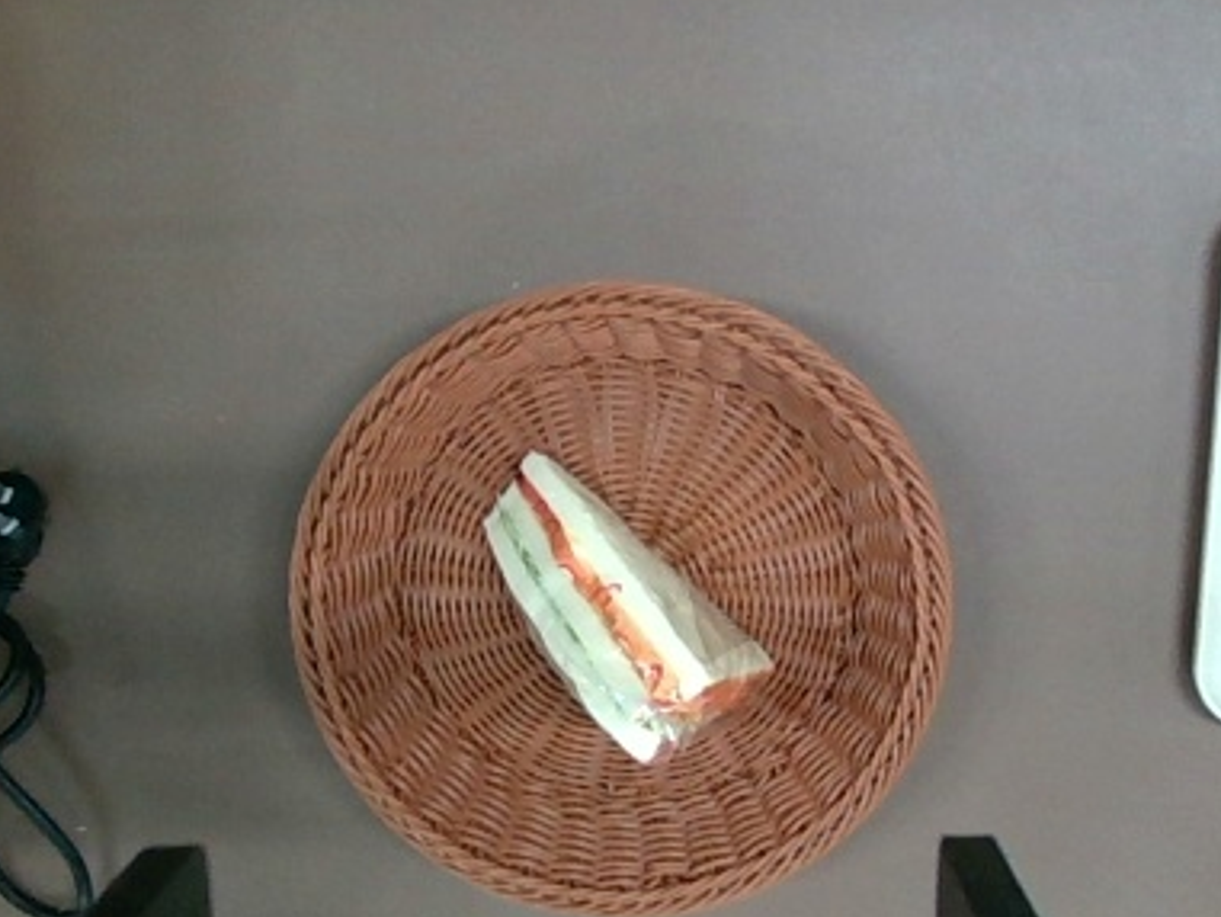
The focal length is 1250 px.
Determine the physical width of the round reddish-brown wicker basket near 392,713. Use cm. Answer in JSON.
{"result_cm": 29.1}

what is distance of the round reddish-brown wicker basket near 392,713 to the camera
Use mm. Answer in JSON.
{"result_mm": 579}

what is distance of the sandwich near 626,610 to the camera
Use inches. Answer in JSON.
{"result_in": 19.8}

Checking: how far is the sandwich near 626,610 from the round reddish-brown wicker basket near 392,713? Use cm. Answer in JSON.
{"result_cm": 15.0}

